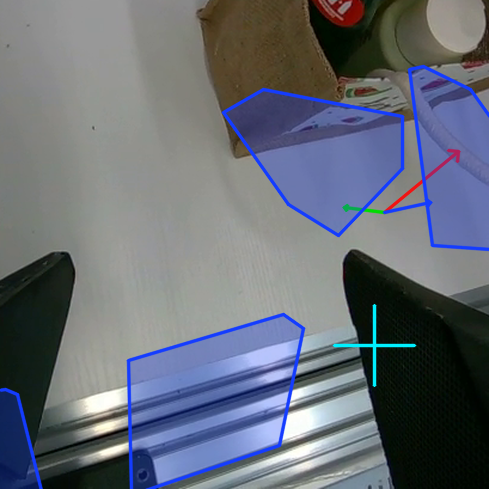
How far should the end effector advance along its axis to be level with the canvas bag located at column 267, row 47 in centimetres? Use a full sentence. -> Looking down the gripper's axis, the fingertips are behind the canvas bag located at column 267, row 47 by 21.0 centimetres.
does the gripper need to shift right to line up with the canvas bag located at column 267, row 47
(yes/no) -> yes
